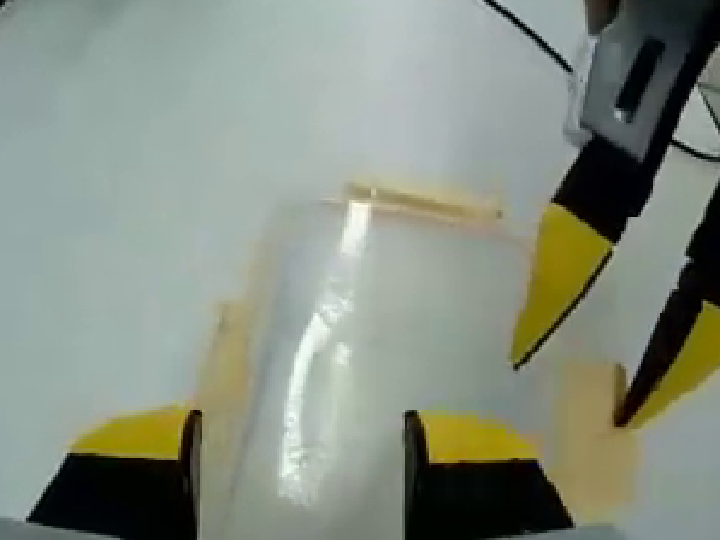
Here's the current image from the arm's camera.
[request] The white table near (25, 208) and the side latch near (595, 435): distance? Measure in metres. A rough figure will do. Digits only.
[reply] 0.32
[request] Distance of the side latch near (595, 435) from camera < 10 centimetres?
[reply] No
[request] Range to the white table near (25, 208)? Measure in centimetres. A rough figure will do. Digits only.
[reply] 23
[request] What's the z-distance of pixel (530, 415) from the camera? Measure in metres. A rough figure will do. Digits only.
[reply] 0.23
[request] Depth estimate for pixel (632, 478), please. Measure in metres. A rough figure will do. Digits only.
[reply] 0.21
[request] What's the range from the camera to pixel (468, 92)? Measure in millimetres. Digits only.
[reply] 328
